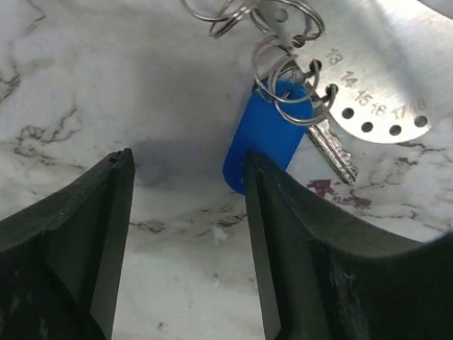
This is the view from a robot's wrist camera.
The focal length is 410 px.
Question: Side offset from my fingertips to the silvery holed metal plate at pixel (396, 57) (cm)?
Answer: Should be 6.8 centimeters to the right.

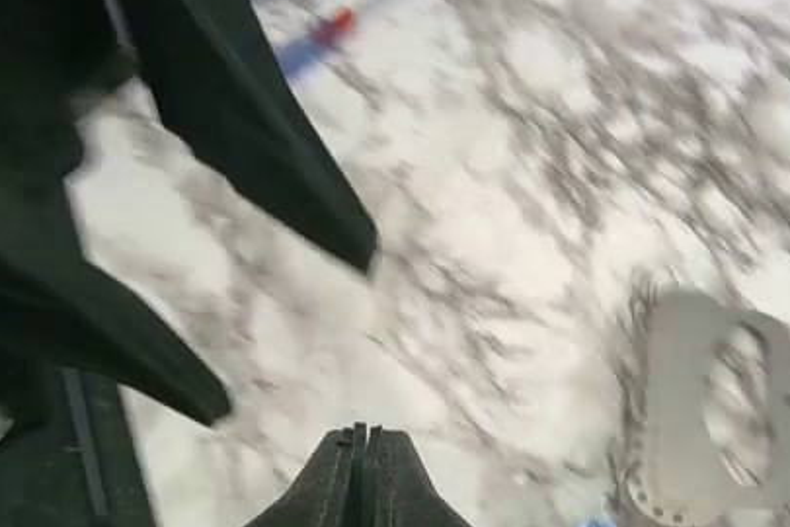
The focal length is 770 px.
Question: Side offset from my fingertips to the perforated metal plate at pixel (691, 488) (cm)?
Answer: Should be 14.4 centimeters to the right.

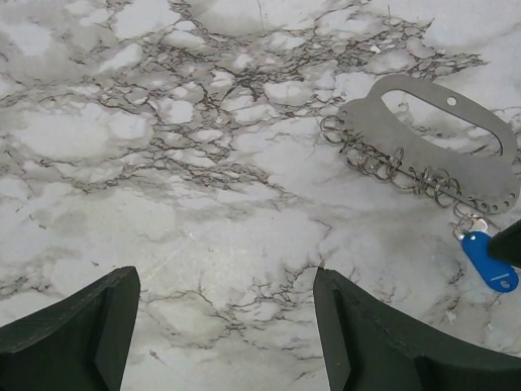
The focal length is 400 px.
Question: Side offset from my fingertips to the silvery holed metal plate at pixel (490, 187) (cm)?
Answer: Should be 19.8 centimeters to the right.

